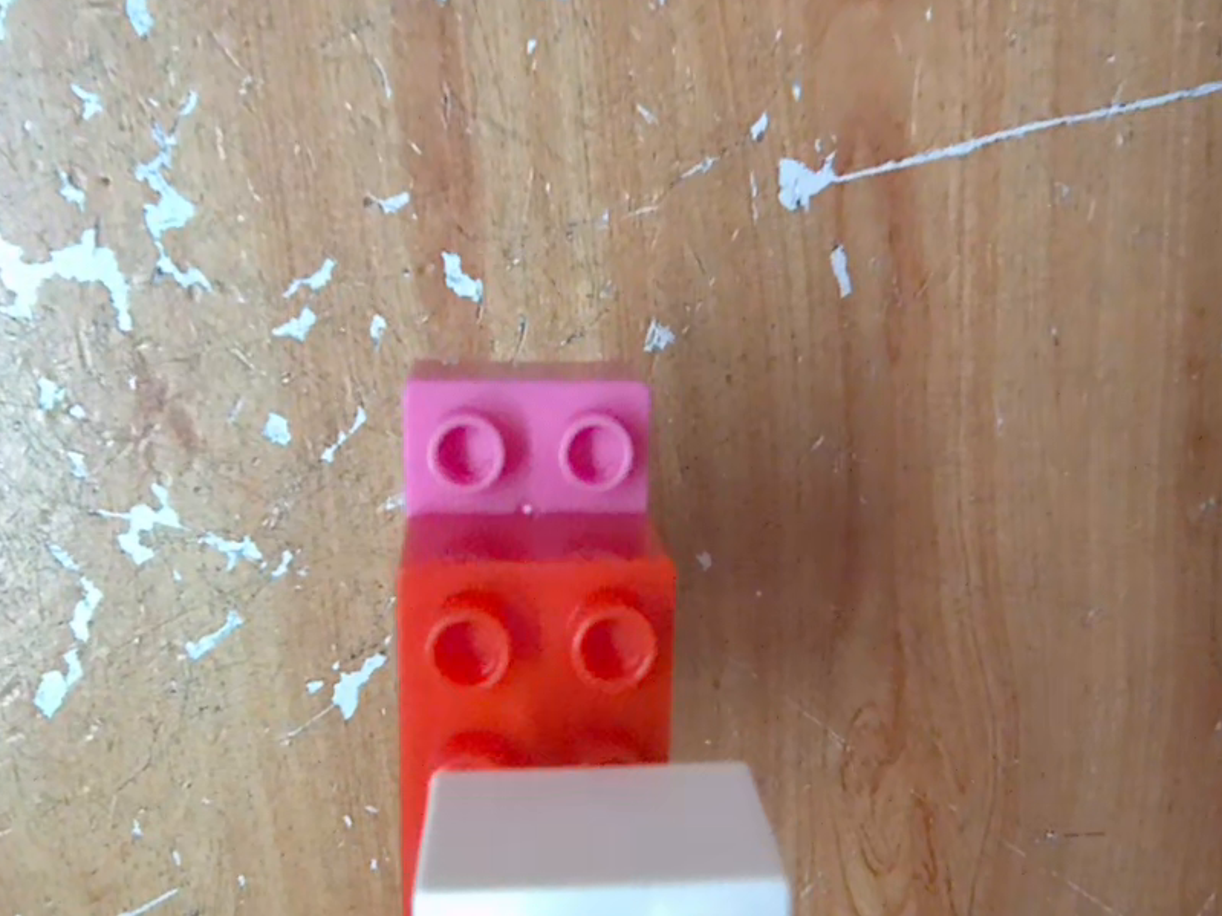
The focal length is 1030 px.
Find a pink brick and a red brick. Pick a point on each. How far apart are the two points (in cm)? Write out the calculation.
Pink brick: at (528, 441), depth ≈ 13.0 cm
Red brick: at (534, 652), depth ≈ 11.6 cm
Gap in the image plane ≈ 2.3 cm
Depth gap = 13.0 − 11.6 = 1.4 cm
Straight-line distance = √(gap in the image plane² + depth gap²) = √(2.3² + 1.4²) = 2.7 cm
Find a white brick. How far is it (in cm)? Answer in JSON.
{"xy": [597, 869], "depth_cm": 8.8}
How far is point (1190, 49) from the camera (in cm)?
22.7
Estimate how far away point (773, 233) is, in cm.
22.5
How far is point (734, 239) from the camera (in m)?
0.224
